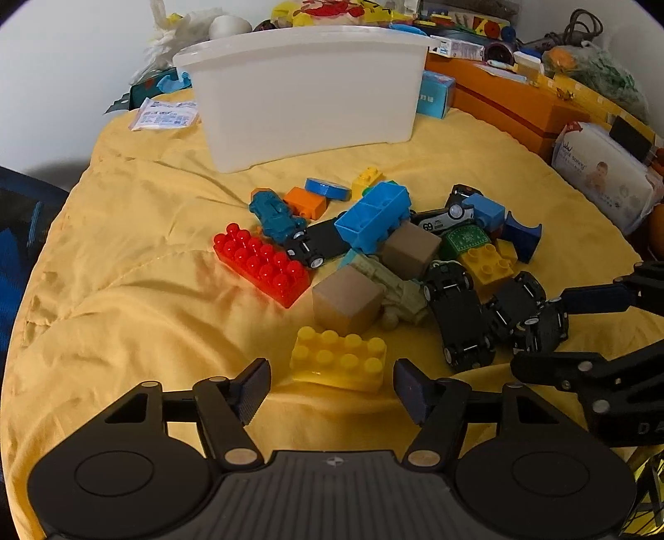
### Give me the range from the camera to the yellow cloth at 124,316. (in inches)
7.0 inches

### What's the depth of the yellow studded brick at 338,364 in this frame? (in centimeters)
15.2 centimeters

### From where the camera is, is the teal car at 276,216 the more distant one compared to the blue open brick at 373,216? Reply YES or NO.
YES

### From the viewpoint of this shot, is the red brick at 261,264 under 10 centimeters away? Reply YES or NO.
NO

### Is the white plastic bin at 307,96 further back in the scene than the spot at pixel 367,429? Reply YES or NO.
YES

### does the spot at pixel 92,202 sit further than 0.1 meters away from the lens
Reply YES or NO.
YES

